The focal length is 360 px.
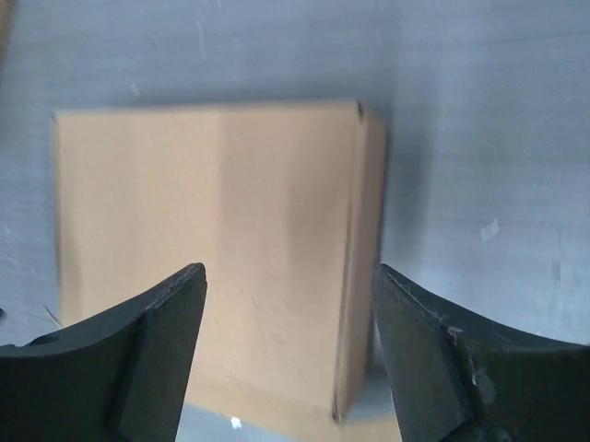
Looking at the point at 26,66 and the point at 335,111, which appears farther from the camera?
the point at 26,66

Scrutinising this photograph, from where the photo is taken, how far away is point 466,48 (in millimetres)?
219

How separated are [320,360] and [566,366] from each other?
0.184 meters

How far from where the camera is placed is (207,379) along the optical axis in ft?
0.845

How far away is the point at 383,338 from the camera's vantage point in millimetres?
130

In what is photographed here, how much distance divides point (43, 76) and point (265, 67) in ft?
0.884

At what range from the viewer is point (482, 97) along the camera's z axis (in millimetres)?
219

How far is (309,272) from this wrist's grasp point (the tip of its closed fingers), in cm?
6.6

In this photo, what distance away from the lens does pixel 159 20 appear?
1.021ft

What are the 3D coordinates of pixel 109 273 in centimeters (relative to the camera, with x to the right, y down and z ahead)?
(-14.3, 3.8, 28.5)

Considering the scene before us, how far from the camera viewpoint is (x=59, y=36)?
365mm

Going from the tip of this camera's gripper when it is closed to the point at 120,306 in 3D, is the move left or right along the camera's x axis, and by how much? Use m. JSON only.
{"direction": "left", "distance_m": 0.045}

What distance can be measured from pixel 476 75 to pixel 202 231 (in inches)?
7.81

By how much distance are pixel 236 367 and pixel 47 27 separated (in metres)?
0.391

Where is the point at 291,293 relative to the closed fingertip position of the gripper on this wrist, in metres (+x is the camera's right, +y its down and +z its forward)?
(0.003, 0.023, 0.070)

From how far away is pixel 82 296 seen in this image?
302 mm

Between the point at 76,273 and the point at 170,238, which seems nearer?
the point at 170,238

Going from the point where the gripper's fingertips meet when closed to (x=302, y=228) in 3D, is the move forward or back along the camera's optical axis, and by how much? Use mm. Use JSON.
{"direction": "forward", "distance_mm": 62}

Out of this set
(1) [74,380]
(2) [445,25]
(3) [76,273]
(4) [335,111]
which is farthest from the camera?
(3) [76,273]

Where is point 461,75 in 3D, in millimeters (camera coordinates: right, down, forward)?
(106, -93, 222)

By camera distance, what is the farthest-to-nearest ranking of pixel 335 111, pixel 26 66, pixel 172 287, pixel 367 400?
pixel 26 66 > pixel 367 400 > pixel 335 111 > pixel 172 287

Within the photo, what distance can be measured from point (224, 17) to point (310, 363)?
266mm

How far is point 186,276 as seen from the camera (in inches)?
5.03

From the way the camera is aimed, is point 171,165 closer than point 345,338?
No

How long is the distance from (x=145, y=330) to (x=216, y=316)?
160mm

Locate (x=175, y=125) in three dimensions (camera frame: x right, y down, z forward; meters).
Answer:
(-0.077, -0.067, 0.242)

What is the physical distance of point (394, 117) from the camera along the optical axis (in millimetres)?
242
